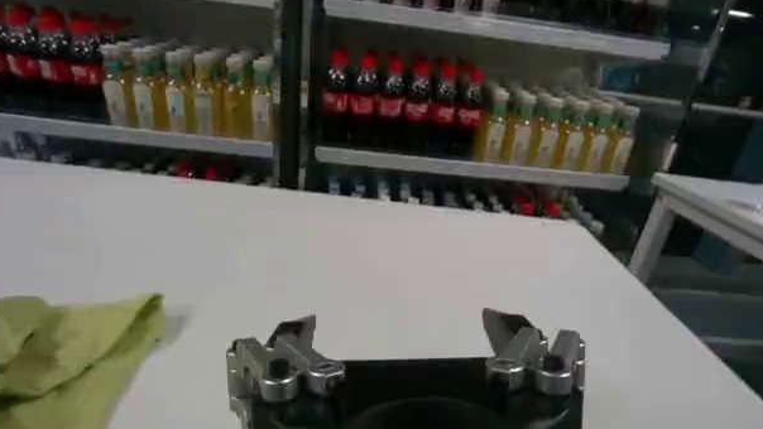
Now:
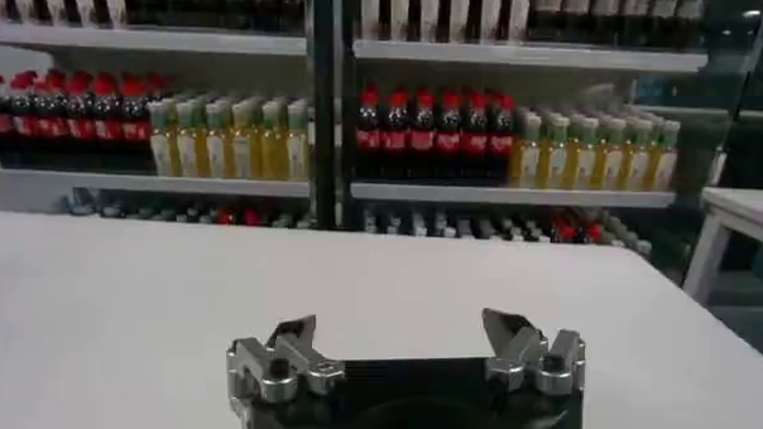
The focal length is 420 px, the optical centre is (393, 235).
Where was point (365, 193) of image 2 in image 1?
[330, 158]
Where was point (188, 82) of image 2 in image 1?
[146, 27]
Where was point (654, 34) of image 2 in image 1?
[623, 19]
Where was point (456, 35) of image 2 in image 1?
[431, 1]
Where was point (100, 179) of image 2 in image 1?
[46, 124]
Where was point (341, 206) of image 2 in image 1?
[305, 171]
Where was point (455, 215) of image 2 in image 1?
[420, 185]
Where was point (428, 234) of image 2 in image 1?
[392, 202]
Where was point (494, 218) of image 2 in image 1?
[458, 191]
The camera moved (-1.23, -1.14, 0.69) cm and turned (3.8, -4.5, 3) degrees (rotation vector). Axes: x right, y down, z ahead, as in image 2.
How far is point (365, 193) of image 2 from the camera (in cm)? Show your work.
Same point in image 1: (330, 158)
Lens distortion: small
With the camera's turn undone = (330, 158) rotated by (-3.8, 4.5, -3) degrees = (361, 190)
Shift in x = 361 - 365 = -4 px, too small to triangulate
Estimated depth ≈ 112.5 cm
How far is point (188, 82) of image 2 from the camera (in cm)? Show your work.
Same point in image 1: (146, 27)
Lens distortion: small
With the camera's turn undone = (146, 27) rotated by (-3.8, 4.5, -3) degrees = (186, 80)
Shift in x = 186 - 188 = -2 px, too small to triangulate
Estimated depth ≈ 133.8 cm
